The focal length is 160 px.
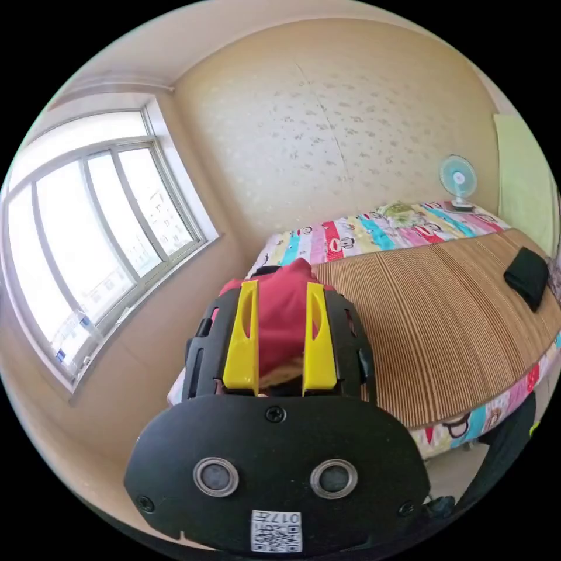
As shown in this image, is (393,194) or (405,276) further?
(393,194)

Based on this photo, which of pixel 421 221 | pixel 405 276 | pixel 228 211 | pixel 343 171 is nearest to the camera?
pixel 405 276

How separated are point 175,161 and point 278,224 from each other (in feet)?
4.209

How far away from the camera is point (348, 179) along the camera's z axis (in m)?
1.268

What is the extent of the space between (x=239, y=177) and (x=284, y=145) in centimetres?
56.3

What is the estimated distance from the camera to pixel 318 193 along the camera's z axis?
1.418 m

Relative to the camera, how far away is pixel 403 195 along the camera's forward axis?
1181 mm

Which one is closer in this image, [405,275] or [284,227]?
[405,275]

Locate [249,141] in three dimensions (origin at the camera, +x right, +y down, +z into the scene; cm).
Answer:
(-33.9, -139.3, 121.0)

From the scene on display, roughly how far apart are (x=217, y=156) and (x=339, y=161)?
122.9 centimetres

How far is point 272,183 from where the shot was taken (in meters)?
1.447

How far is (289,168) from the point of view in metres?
1.331

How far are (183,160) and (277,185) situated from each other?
39.28 inches

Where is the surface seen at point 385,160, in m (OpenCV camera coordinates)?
(0.920, -1.120, 1.059)

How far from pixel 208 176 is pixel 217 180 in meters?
0.134

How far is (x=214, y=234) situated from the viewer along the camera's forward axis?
157.1 cm

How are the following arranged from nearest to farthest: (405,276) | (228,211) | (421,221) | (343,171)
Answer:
(405,276) < (421,221) < (343,171) < (228,211)

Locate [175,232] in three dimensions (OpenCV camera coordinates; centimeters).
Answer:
(-107.7, -52.0, 136.8)

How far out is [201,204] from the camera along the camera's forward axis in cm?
139.2

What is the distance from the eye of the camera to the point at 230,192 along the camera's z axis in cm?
156.4

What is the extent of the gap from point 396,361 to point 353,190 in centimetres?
149.1

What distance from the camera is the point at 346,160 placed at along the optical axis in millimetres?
1170
